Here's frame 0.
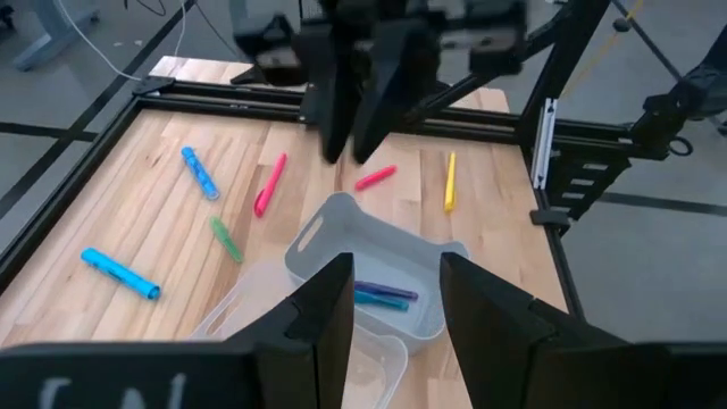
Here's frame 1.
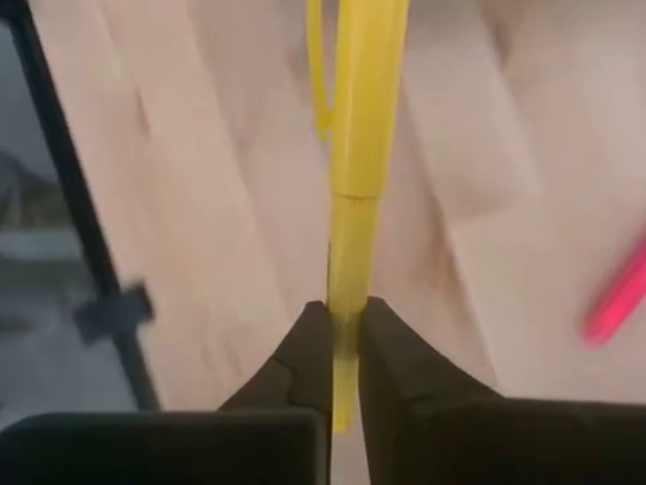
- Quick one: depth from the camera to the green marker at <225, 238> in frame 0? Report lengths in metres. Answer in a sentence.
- I'd estimate 0.519 meters.
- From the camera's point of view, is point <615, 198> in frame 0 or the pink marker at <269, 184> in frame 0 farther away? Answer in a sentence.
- Point <615, 198> in frame 0 is further away.
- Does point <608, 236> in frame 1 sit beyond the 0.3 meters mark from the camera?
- No
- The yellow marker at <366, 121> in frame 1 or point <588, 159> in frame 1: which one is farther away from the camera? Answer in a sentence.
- Point <588, 159> in frame 1, it's more distant.
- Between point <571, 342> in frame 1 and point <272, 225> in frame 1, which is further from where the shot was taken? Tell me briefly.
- Point <272, 225> in frame 1, I'd say.
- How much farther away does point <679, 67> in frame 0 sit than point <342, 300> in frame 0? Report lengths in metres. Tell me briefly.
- Estimated 2.562 meters.
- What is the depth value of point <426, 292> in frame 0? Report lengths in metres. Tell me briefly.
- 0.494 meters.
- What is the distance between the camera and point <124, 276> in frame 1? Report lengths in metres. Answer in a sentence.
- I'd estimate 0.271 meters.
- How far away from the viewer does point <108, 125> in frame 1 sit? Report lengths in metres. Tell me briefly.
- 0.263 meters or so.
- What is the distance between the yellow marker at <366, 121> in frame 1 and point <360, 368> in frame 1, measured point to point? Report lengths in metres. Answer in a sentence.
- I get 0.048 meters.
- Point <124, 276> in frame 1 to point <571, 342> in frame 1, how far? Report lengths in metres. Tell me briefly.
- Best guess: 0.252 meters.
